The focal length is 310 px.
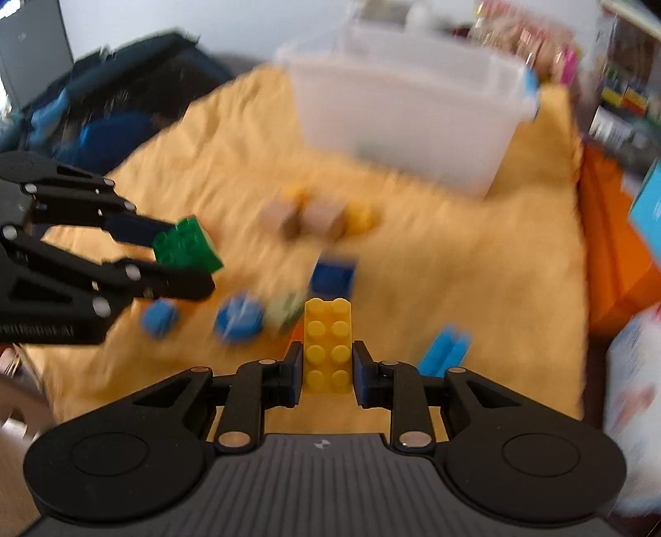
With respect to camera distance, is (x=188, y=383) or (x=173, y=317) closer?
(x=188, y=383)

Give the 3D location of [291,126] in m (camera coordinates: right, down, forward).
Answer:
(-0.050, -0.212, 0.395)

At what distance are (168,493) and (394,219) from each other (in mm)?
281

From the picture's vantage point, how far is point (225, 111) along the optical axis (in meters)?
0.429

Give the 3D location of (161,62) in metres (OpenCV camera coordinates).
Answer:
(-0.377, -0.488, 0.495)

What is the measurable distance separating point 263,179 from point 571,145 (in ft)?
1.435

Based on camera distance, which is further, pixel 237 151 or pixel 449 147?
pixel 237 151

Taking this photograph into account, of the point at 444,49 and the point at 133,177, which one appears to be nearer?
the point at 444,49

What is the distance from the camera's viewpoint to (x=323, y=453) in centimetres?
5.2

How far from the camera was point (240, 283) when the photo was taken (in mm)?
252

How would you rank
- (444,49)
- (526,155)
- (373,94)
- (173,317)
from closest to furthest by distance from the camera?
(173,317)
(373,94)
(444,49)
(526,155)

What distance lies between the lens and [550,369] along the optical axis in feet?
0.609

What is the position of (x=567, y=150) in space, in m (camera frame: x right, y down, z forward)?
(0.345, -0.182, 0.314)

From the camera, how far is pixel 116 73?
0.388 m

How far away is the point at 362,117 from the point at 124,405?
31.7 cm

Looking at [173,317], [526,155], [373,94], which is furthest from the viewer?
[526,155]

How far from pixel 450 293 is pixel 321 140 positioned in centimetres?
23.6

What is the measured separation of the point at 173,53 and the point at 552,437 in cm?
85.2

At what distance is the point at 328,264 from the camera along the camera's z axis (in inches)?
9.45

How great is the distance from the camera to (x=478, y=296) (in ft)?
0.753

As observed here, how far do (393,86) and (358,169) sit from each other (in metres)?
0.113

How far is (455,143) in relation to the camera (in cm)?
26.0

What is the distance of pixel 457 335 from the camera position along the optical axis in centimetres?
19.3
